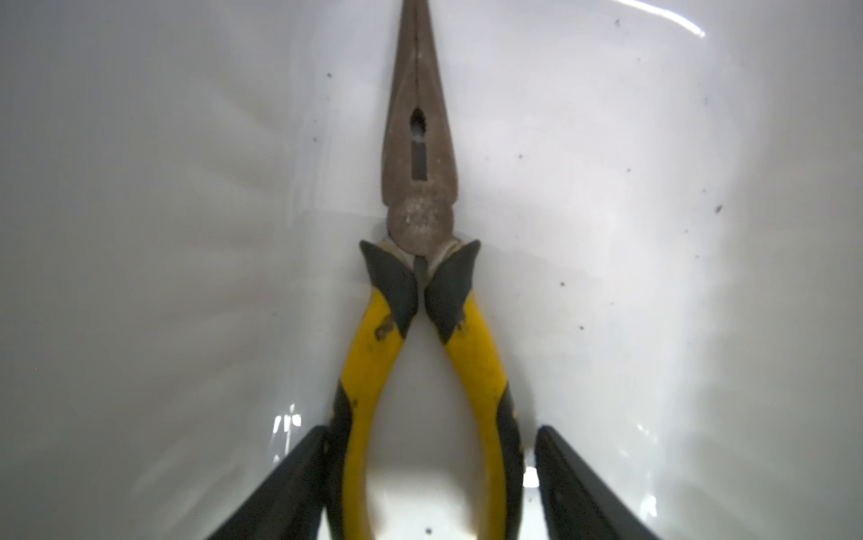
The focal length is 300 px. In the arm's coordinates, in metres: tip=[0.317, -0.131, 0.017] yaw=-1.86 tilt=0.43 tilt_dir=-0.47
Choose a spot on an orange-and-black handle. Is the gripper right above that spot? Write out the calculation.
Orange-and-black handle: pixel (451, 302)
Spot straight below the gripper: (430, 433)
Offset right in the picture ≈ 0.004 m
Offset up in the picture ≈ 0.043 m
Picture right, in the arm's axes = (cos(yaw), sin(yaw)) = (cos(-1.86), sin(-1.86)) = (-0.285, -0.958)
Picture up, in the arm's axes = (-sin(yaw), cos(yaw)) = (0.958, -0.285)
Move = offset right × picture right + offset up × picture up = 0.004 × (-0.285, -0.958) + 0.043 × (0.958, -0.285) = (0.040, -0.016) m
Goal = tip + move = (0.317, -0.131) + (0.040, -0.016) = (0.357, -0.147) m
Distance to move = √(0.040² + (-0.016)²) = 0.043 m
Lined up (within 0.02 m)? 0.043 ≥ 0.02, so no
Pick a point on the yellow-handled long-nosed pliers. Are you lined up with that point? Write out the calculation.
Yellow-handled long-nosed pliers: pixel (420, 257)
Spot straight below the gripper: (430, 433)
Offset right in the picture ≈ -0.004 m
Offset up in the picture ≈ 0.054 m
Picture right, in the arm's axes = (cos(yaw), sin(yaw)) = (cos(-1.86), sin(-1.86)) = (-0.285, -0.958)
Picture up, in the arm's axes = (-sin(yaw), cos(yaw)) = (0.958, -0.285)
Move = offset right × picture right + offset up × picture up = -0.004 × (-0.285, -0.958) + 0.054 × (0.958, -0.285) = (0.053, -0.012) m
Goal = tip + move = (0.317, -0.131) + (0.053, -0.012) = (0.370, -0.143) m
Distance to move = √(0.053² + (-0.012)²) = 0.054 m
Lined up (within 0.02 m)? 0.054 ≥ 0.02, so no
